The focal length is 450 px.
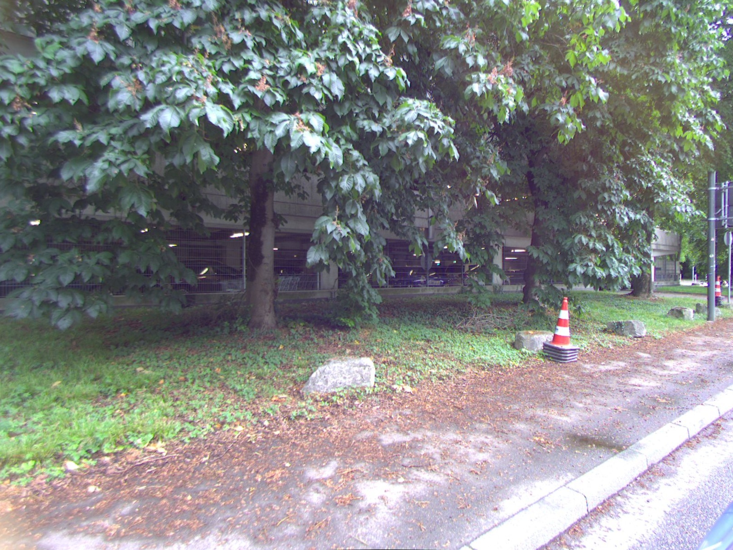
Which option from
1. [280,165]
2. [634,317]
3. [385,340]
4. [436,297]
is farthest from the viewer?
[436,297]

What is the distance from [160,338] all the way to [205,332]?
2.03 feet

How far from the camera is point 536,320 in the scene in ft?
32.7

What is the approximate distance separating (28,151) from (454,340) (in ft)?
19.5

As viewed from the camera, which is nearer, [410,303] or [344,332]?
[344,332]

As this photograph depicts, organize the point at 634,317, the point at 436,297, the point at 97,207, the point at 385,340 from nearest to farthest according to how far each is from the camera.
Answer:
the point at 385,340 < the point at 97,207 < the point at 634,317 < the point at 436,297

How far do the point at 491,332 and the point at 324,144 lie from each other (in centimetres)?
633

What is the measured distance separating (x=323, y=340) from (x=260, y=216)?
6.87ft

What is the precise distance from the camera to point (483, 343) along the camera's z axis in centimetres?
759

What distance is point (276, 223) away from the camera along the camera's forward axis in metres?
7.28

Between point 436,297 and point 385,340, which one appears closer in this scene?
point 385,340

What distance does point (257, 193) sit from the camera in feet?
23.2

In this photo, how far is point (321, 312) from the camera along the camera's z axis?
9.38m

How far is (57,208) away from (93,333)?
2266 mm

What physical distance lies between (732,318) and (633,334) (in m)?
6.28

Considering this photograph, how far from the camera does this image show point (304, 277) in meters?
12.8

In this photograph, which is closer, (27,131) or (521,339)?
(27,131)

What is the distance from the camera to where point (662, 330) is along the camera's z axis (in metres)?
9.87

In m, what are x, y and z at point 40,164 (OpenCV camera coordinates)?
(-3.00, -0.98, 4.32)

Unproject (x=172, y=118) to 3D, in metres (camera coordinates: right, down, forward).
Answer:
(-1.17, -0.91, 2.79)

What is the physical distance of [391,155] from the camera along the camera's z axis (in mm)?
3901

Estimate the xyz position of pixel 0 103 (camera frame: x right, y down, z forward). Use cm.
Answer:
(-267, -121, 344)

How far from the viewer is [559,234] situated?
28.4 feet
